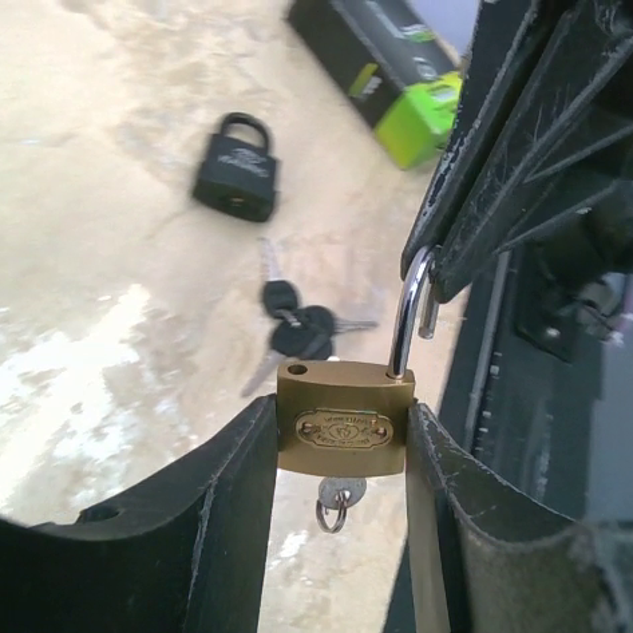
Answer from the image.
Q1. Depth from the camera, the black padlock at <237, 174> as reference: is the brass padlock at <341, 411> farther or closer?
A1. Closer.

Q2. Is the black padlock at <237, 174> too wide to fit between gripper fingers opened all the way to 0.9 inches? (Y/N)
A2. Y.

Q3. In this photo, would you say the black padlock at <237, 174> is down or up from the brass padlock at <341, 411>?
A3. Up.

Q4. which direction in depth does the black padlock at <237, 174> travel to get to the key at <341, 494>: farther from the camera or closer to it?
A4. Closer.

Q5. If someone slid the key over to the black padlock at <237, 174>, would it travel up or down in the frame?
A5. Up.

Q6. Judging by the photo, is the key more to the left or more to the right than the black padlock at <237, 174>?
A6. Right.

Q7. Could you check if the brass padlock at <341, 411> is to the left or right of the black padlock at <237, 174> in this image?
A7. Right.

